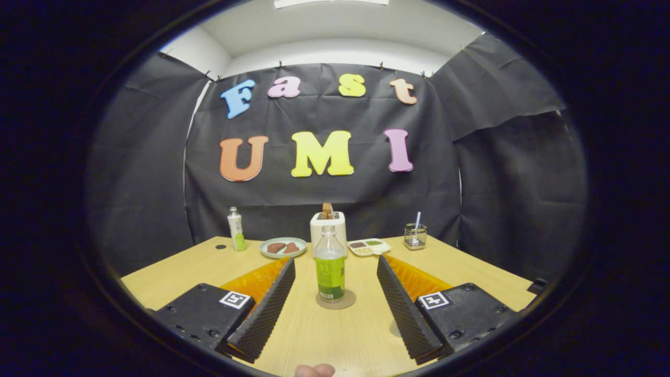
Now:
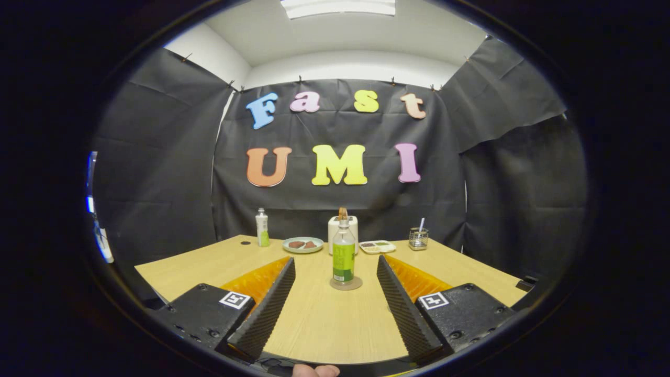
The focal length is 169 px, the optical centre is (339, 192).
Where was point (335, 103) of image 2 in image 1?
[317, 88]
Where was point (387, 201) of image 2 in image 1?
[376, 193]
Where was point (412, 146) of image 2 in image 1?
[403, 133]
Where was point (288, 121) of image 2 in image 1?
[265, 107]
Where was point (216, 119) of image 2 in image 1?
[189, 111]
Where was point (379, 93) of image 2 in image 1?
[366, 78]
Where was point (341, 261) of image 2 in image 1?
[327, 276]
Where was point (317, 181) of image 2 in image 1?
[298, 173]
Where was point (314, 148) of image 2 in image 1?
[293, 136]
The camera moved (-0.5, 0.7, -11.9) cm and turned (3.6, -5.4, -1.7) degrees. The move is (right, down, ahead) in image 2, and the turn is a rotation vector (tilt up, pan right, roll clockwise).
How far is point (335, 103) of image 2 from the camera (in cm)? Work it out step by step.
Match in image 1: (317, 88)
Lens distortion: too large to triangulate
Depth ≈ 104.2 cm
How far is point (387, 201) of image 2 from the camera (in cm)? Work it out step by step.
Match in image 1: (376, 193)
Lens distortion: small
Corrected for the turn = (376, 193) rotated by (-3.6, 5.4, 1.7) degrees = (393, 205)
Parallax in x = 393 - 387 = 6 px, too small to triangulate
Depth ≈ 100.3 cm
